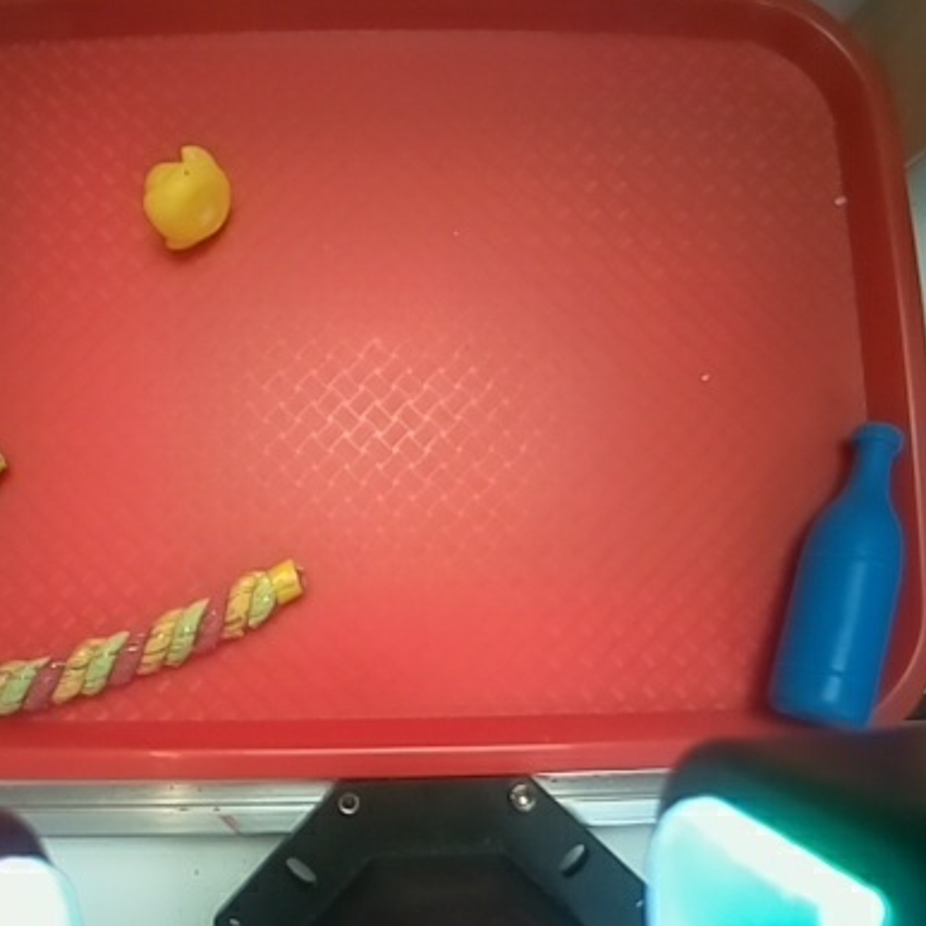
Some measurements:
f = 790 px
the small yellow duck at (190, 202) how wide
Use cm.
3.2 centimeters.
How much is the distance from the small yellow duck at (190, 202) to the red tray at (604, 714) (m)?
0.236 meters.
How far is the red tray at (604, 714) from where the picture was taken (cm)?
28.6 centimeters.
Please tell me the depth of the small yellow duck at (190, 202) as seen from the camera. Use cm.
27.5 centimeters.
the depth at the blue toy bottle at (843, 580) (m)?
0.270 meters.
